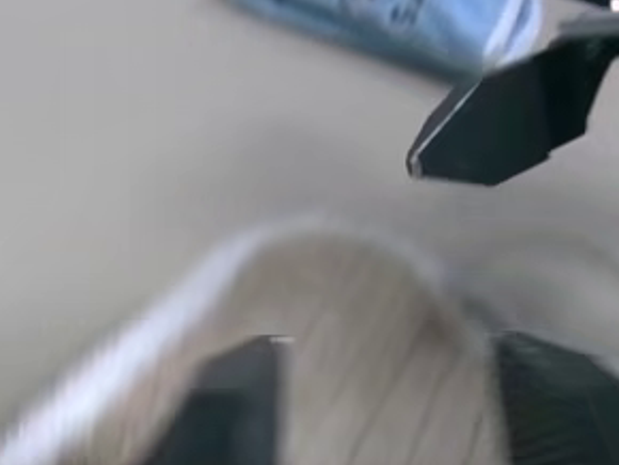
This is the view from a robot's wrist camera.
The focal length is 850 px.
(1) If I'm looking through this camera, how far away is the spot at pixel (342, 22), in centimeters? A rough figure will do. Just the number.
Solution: 47
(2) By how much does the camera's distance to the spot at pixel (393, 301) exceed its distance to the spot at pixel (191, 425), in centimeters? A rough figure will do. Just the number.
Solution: 17
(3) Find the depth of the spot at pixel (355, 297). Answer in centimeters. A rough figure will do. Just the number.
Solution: 24
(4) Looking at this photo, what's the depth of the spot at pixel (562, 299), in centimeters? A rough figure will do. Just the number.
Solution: 28
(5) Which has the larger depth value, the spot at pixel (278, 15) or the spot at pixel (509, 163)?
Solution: spot at pixel (278, 15)
